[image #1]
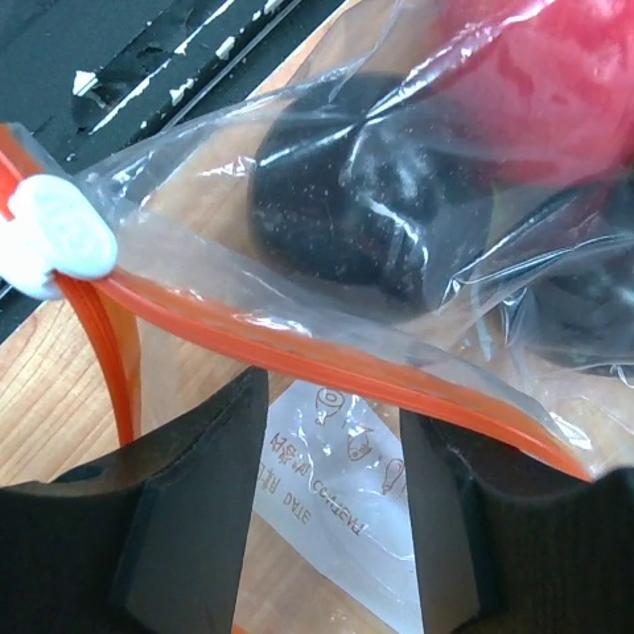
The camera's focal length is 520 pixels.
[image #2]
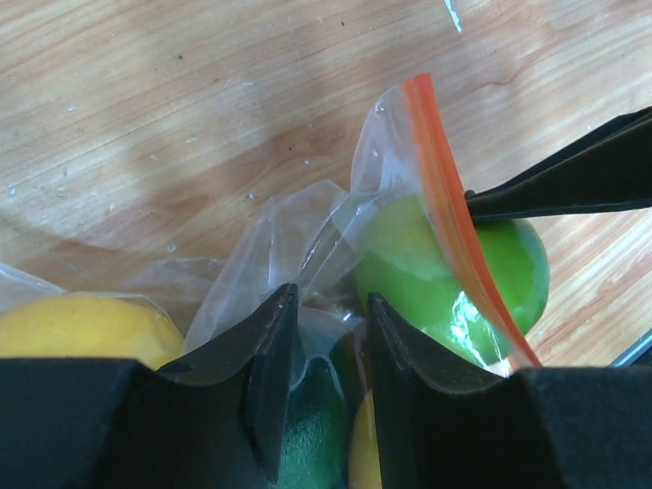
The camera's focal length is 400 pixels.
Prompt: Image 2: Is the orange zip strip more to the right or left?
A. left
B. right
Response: B

